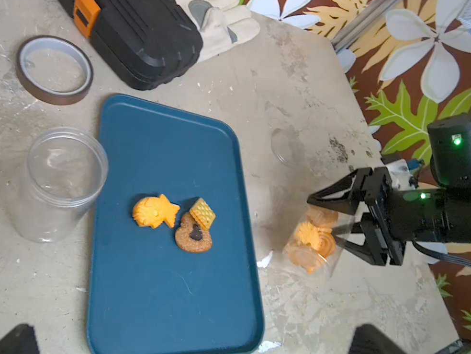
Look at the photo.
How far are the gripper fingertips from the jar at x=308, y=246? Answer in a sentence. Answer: Distance from the claw tips to the jar at x=308, y=246 is estimated at 37.9 cm.
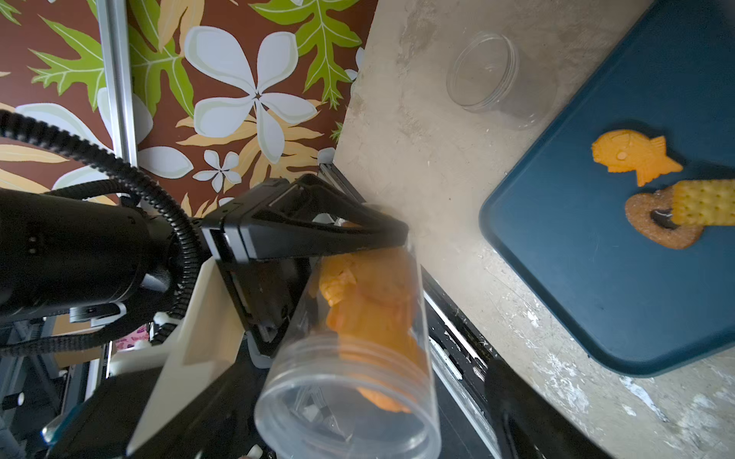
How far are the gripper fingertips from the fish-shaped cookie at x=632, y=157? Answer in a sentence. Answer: Distance from the claw tips to the fish-shaped cookie at x=632, y=157 is estimated at 29.9 cm.
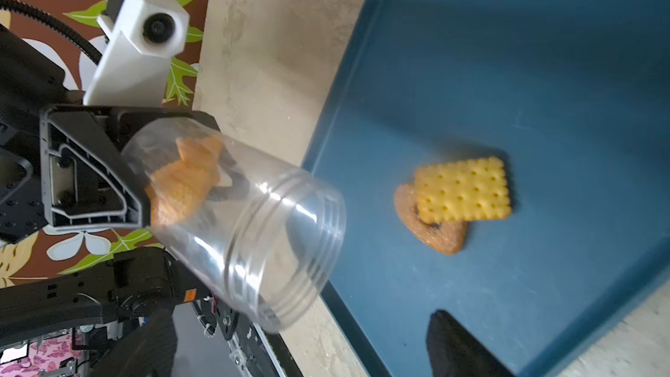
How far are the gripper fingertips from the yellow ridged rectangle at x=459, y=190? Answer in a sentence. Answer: Distance from the claw tips to the yellow ridged rectangle at x=459, y=190 is estimated at 12.7 cm.
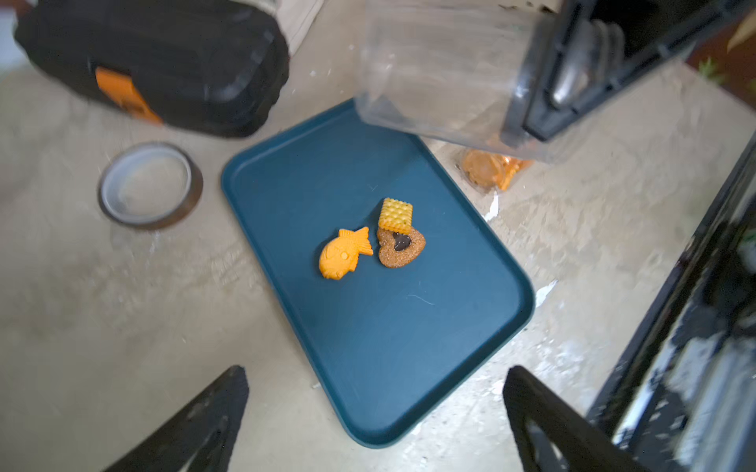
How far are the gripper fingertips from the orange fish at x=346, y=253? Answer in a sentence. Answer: Distance from the claw tips to the orange fish at x=346, y=253 is estimated at 17.0 cm.
